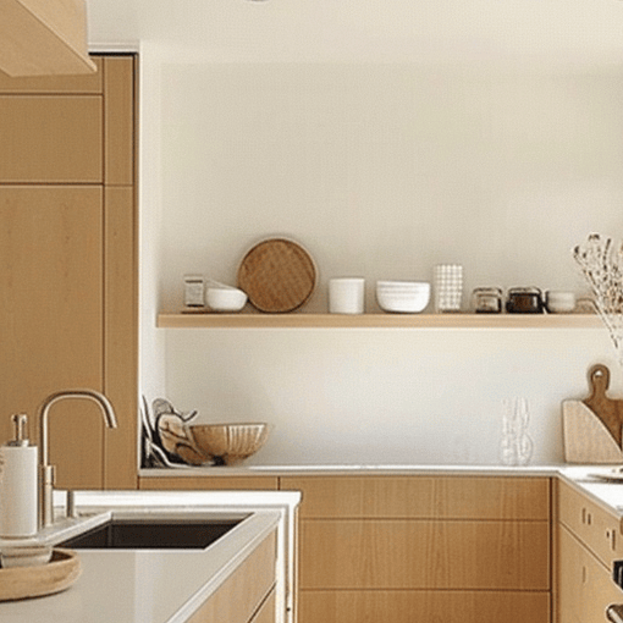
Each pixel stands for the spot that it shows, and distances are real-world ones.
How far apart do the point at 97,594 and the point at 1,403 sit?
3295 mm

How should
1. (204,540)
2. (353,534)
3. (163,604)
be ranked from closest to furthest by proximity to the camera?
(163,604) → (204,540) → (353,534)

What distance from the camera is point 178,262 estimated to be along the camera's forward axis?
6004 millimetres

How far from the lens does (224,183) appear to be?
6017 millimetres

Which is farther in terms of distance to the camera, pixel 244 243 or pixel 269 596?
pixel 244 243

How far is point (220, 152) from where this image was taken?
603 centimetres

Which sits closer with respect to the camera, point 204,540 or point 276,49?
point 204,540

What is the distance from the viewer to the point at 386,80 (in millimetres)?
5973

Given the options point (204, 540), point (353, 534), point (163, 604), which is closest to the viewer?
point (163, 604)

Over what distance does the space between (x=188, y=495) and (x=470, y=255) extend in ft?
7.39

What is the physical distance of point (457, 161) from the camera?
19.5 ft

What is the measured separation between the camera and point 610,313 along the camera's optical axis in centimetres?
563

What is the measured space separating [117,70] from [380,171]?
120cm

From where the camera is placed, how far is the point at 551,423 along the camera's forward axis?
5875mm

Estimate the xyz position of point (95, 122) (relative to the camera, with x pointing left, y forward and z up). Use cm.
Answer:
(85, 551, 74)

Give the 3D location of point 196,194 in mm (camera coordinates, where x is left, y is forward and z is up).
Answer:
(500, 6023, 506)

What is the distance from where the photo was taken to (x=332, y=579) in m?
5.29

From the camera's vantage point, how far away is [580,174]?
5902mm

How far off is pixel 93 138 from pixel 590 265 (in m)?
2.14

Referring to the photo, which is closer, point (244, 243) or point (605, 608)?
point (605, 608)

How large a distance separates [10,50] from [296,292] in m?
2.71

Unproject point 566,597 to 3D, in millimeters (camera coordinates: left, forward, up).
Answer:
(-941, 4936, -1059)

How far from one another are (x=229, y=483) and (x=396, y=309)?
3.35ft
